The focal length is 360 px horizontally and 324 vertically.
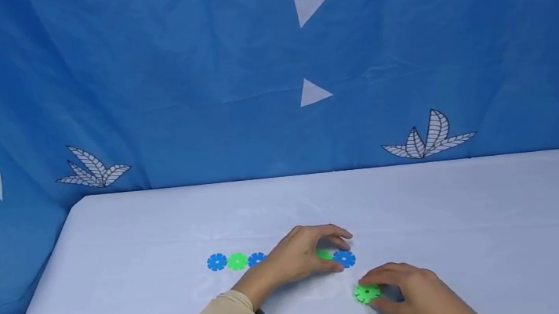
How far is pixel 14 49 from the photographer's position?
46.6cm

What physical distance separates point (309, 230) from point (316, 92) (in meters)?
0.227

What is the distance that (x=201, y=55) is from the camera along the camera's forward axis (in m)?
0.480

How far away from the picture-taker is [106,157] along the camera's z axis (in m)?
0.626

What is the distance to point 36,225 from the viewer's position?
546 mm

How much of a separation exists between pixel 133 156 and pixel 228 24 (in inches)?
12.67

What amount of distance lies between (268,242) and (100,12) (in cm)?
43.2

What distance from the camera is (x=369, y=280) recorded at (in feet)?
1.618

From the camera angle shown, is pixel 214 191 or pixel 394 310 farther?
pixel 214 191

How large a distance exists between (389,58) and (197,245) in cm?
43.2

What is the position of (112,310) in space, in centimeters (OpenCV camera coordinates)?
(-25.0, 25.7, 50.6)

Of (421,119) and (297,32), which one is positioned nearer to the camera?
(297,32)

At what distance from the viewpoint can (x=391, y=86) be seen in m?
0.572

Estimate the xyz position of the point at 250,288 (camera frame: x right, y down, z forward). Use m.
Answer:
(-0.036, 0.182, 0.440)

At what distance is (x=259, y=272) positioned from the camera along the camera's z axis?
1.501 ft

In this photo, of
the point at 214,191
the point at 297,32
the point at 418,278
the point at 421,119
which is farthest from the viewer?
the point at 214,191

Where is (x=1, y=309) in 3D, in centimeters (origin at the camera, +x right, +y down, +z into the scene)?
(-40.2, 24.5, 46.7)

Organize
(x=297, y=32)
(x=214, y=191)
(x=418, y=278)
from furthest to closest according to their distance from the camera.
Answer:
(x=214, y=191) → (x=297, y=32) → (x=418, y=278)

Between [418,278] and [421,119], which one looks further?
[421,119]

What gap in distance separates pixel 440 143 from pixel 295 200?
0.273 meters

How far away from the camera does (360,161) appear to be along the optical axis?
69.2 cm

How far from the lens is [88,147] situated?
23.80 inches

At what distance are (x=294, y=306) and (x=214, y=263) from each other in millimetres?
144
